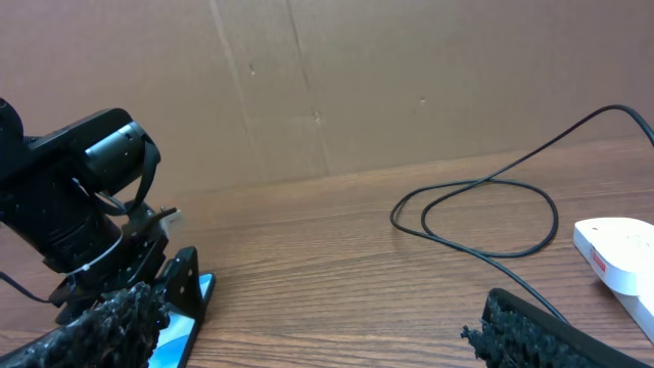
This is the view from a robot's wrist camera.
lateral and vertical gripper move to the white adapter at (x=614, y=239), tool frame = Right by 25.5 cm, down by 9.5 cm
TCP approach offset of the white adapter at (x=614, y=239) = 17.2 cm
